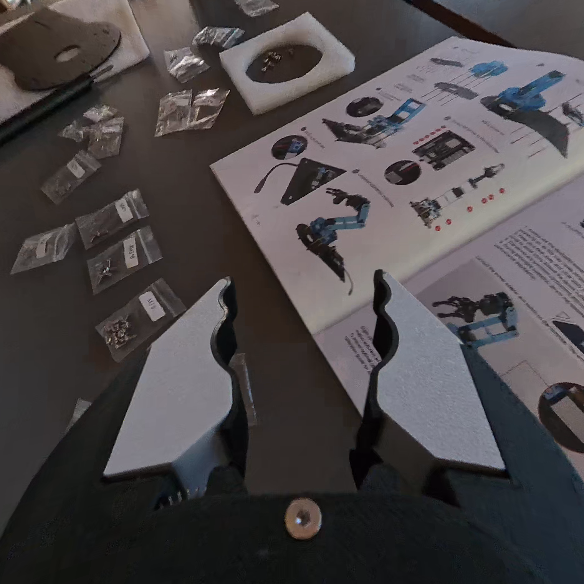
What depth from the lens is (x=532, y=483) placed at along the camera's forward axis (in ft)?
0.178

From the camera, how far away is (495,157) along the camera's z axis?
8.45 inches

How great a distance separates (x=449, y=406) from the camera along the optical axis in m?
0.070

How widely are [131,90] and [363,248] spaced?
1.251ft

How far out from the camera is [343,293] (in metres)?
0.206

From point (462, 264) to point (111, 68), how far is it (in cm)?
50.0

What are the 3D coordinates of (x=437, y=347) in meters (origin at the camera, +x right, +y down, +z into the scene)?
(0.043, 0.016, 0.087)

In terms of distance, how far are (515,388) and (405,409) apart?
137mm

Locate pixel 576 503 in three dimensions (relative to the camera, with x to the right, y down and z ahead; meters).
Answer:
(0.052, 0.038, 0.051)

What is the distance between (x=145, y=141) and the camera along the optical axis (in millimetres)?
350

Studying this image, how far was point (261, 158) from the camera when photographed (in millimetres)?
297

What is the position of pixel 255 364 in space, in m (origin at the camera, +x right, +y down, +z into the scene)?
(-0.022, 0.049, 0.205)

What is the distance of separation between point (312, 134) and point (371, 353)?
215 millimetres

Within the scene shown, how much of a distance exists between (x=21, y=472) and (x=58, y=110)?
1.386 ft

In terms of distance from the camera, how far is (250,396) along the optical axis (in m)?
0.195

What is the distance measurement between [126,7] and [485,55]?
0.539 metres

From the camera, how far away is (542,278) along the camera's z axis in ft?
0.611

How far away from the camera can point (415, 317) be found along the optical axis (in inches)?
3.96
